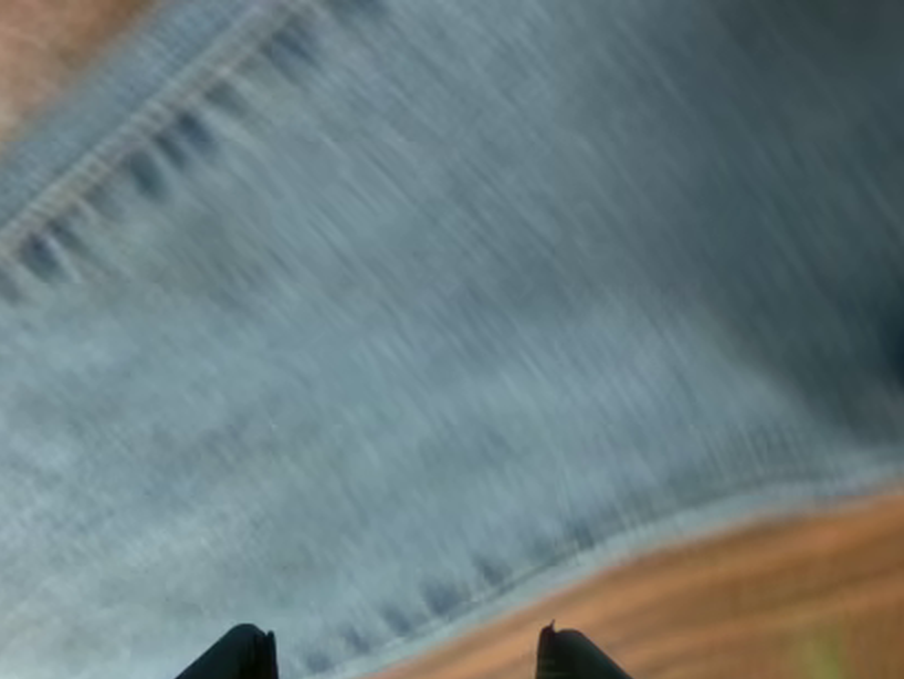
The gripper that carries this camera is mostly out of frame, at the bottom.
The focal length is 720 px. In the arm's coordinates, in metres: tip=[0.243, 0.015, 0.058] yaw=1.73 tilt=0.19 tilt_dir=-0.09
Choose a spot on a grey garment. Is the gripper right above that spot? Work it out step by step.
Grey garment: at (445, 295)
Spot straight below the gripper: (424, 369)
Gap right in the image ≈ 0.004 m
Gap up in the image ≈ 0.018 m
Image right, in the arm's axes = (cos(yaw), sin(yaw)) = (cos(1.73), sin(1.73)) = (-0.159, 0.987)
Image up, in the arm's axes = (-sin(yaw), cos(yaw)) = (-0.987, -0.159)
Move = gap right · image right + gap up · image up = 0.004 · (-0.159, 0.987) + 0.018 · (-0.987, -0.159) = (-0.018, 0.001) m
New position = tip + move = (0.243, 0.015) + (-0.018, 0.001) = (0.225, 0.016) m
Distance to move = √((-0.018)² + 0.001²) = 0.018 m
Lined up (within 0.02 m)? 0.018 < 0.02, so yes
